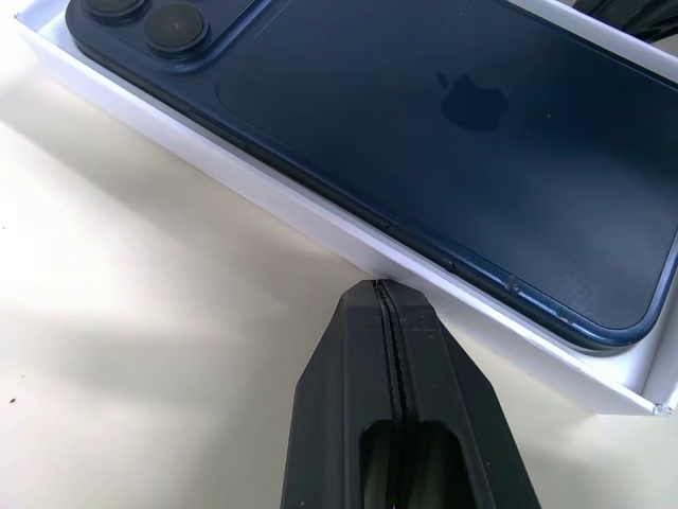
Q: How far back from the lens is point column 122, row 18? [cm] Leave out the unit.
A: 10.0
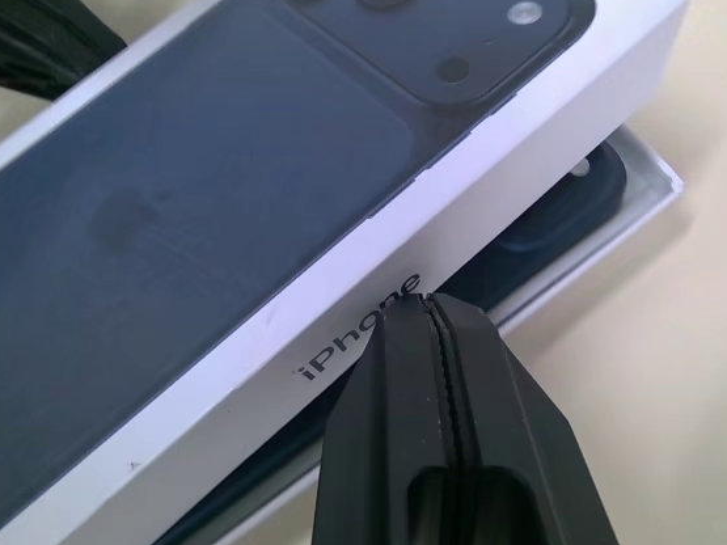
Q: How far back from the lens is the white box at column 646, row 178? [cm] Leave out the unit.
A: 12.2
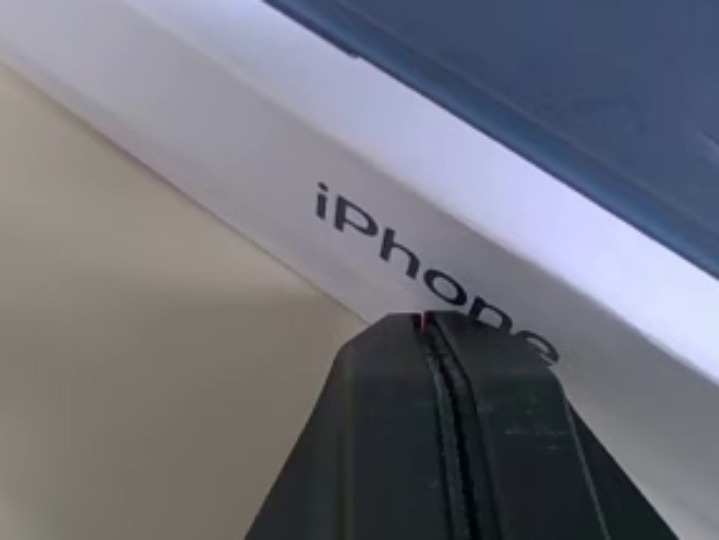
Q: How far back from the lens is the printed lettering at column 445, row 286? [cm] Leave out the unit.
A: 9.2
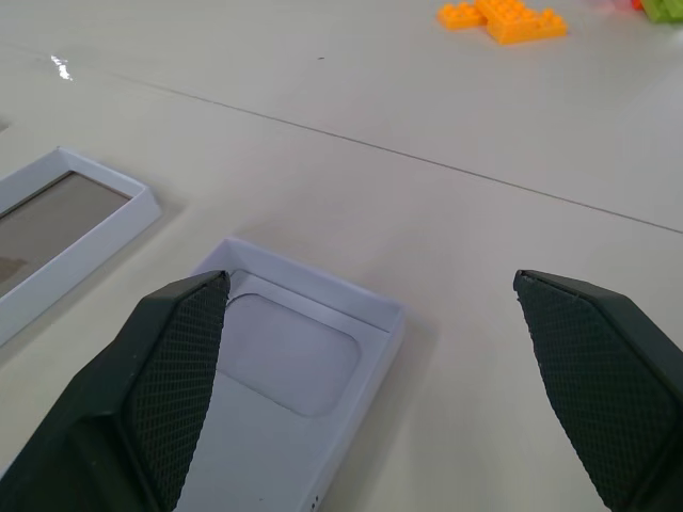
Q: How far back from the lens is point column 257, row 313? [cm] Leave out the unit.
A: 19.1
